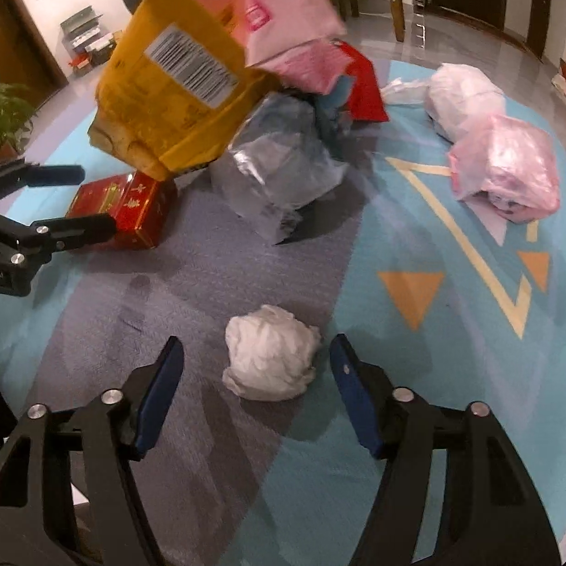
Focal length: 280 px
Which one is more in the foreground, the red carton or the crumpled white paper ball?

The crumpled white paper ball

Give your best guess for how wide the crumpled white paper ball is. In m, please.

About 0.035 m

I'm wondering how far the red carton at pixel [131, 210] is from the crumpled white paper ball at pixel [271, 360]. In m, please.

About 0.119 m

